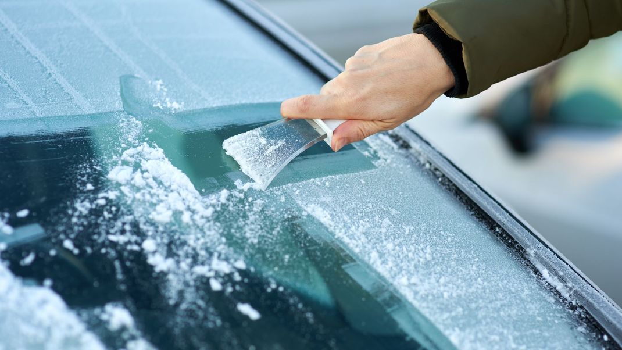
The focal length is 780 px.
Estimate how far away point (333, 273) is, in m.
0.57
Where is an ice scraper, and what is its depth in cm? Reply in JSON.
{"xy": [276, 146], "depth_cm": 66.3}
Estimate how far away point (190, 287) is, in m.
0.53
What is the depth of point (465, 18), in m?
0.69
